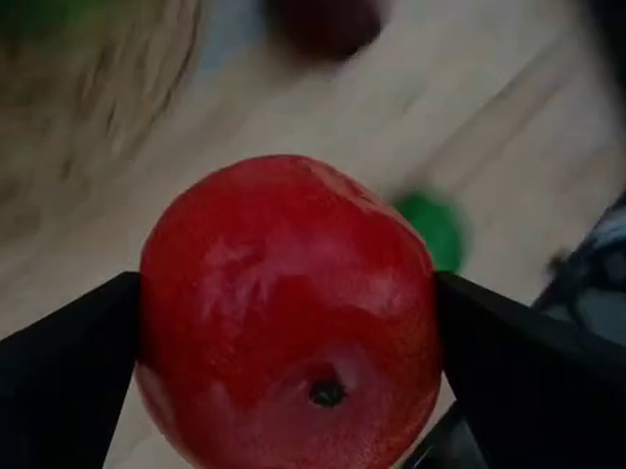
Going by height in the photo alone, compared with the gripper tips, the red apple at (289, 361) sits lower.
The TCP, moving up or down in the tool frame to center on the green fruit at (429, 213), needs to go 2.2 inches down.
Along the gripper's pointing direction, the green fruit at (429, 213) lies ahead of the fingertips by 8.4 inches.
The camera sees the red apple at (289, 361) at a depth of 3.3 inches.
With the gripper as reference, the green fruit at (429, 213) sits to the right.
